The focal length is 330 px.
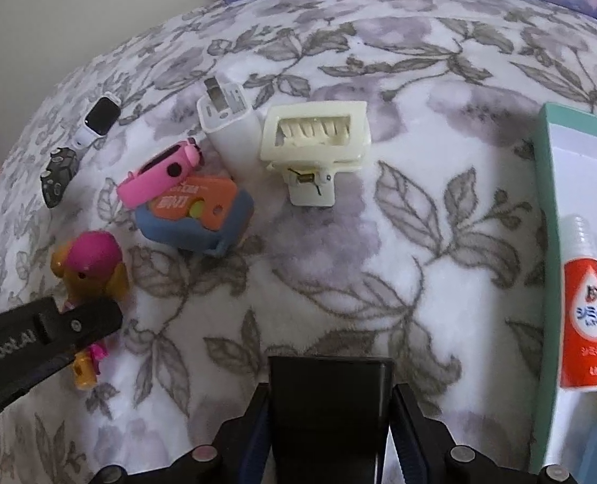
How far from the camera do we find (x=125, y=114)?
28.4 centimetres

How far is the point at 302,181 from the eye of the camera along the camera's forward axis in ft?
0.504

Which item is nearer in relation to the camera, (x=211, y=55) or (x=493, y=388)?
(x=493, y=388)

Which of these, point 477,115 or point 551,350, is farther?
point 477,115

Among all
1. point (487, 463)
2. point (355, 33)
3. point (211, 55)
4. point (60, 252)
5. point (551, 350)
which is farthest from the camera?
point (211, 55)

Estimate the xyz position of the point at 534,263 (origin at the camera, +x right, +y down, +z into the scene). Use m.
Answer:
(0.104, 0.005, 0.119)

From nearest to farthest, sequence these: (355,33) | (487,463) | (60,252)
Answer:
(487,463), (60,252), (355,33)

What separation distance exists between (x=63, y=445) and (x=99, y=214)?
171mm

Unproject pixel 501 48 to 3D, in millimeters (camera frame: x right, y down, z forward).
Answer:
(146, -161, 187)

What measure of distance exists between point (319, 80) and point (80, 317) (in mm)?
200

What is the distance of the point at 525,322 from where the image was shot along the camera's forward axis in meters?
0.110

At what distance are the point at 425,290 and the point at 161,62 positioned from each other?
14.48 inches

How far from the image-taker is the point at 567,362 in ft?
0.276

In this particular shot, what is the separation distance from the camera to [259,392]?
103 mm

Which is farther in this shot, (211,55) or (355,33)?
(211,55)

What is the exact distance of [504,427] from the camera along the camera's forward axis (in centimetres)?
9.5

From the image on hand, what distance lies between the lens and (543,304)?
0.111 m

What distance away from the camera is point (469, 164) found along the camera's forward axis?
0.150m

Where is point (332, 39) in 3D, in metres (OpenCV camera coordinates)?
(0.022, -0.162, 0.224)

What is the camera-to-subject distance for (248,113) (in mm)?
153

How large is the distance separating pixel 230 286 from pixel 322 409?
82 millimetres

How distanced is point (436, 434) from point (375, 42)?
0.255m

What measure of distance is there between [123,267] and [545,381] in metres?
0.205
